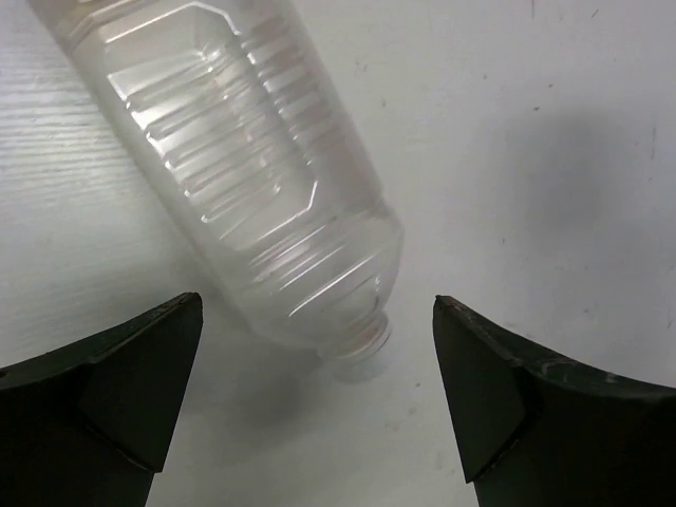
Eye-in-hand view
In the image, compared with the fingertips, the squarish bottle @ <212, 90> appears higher.
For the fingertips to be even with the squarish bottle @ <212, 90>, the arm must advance 4.6 in.
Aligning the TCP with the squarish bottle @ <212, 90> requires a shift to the left.
